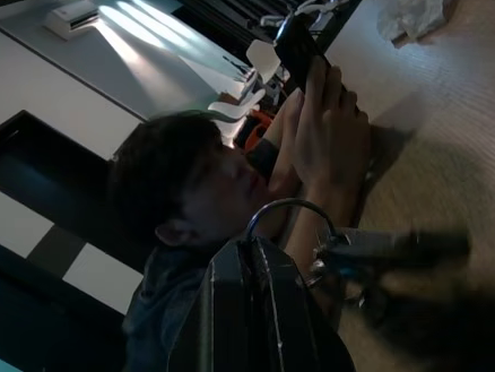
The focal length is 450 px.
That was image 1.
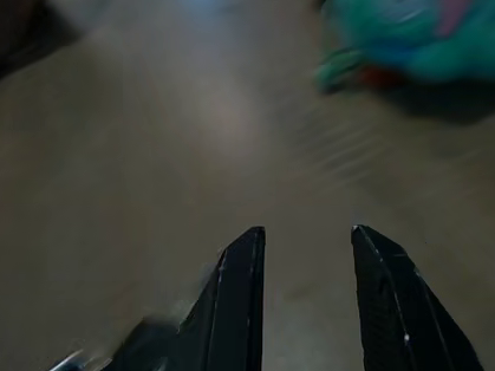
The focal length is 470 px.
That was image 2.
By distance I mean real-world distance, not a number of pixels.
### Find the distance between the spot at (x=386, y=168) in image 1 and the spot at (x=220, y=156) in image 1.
26.3cm.

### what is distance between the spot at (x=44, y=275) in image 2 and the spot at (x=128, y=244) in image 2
4.5cm.

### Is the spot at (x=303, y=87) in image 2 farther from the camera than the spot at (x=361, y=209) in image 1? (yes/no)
No.

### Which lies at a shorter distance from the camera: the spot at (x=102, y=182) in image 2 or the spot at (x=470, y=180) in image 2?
The spot at (x=470, y=180) in image 2.

